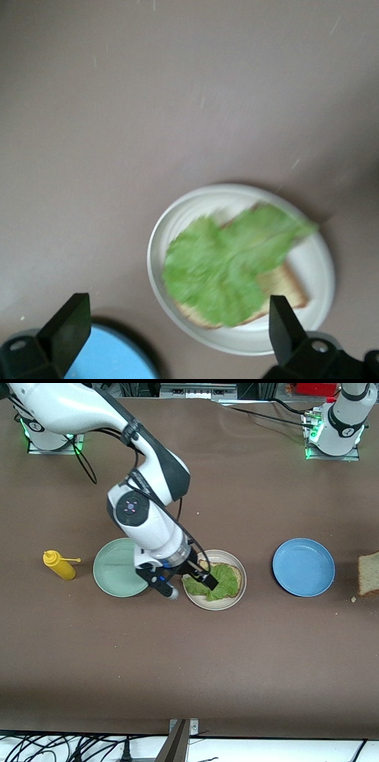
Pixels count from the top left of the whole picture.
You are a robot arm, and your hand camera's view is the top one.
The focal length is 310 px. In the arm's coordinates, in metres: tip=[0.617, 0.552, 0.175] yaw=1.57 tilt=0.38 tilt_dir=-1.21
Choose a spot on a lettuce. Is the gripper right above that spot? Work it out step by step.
Lettuce: pixel (220, 265)
Spot straight below the gripper: (245, 215)
Gap right in the image: about -0.025 m
Gap up in the image: about -0.059 m
Image right, in the arm's axes = (cos(yaw), sin(yaw)) = (cos(1.57), sin(1.57)) = (0.001, 1.000)
Image up, in the arm's axes = (-sin(yaw), cos(yaw)) = (-1.000, 0.001)
Move = gap right * image right + gap up * image up = -0.025 * (0.001, 1.000) + (-0.059) * (-1.000, 0.001) = (0.059, -0.025) m
Goal = tip + move = (0.617, 0.552) + (0.059, -0.025) = (0.676, 0.527) m
Length of the move = sqrt(0.059^2 + (-0.025)^2) = 0.064 m
Lined up (within 0.02 m)? 0.064 >= 0.02, so no
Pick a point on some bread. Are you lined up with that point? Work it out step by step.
Bread: pixel (286, 286)
Spot straight below the gripper: (245, 215)
Gap right in the image: about 0.044 m
Gap up in the image: about -0.073 m
Image right, in the arm's axes = (cos(yaw), sin(yaw)) = (cos(1.57), sin(1.57)) = (0.001, 1.000)
Image up, in the arm's axes = (-sin(yaw), cos(yaw)) = (-1.000, 0.001)
Move = gap right * image right + gap up * image up = 0.044 * (0.001, 1.000) + (-0.073) * (-1.000, 0.001) = (0.073, 0.044) m
Goal = tip + move = (0.617, 0.552) + (0.073, 0.044) = (0.690, 0.596) m
Length of the move = sqrt(0.073^2 + 0.044^2) = 0.085 m
Lined up (within 0.02 m)? 0.085 >= 0.02, so no
